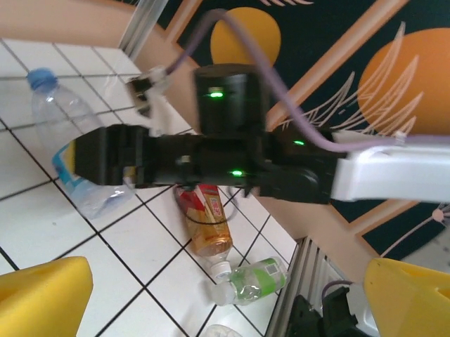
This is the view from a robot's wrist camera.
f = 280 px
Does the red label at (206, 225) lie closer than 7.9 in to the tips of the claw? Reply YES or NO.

NO.

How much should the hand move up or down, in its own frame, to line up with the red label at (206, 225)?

Down 8.3 in.

